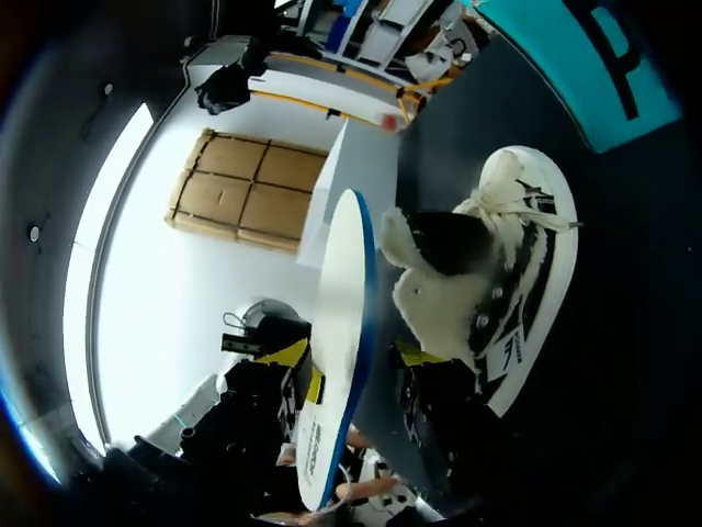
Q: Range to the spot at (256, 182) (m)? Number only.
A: 1.46
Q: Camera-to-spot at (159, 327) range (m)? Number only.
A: 1.16
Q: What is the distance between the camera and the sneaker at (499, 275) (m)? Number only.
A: 0.12
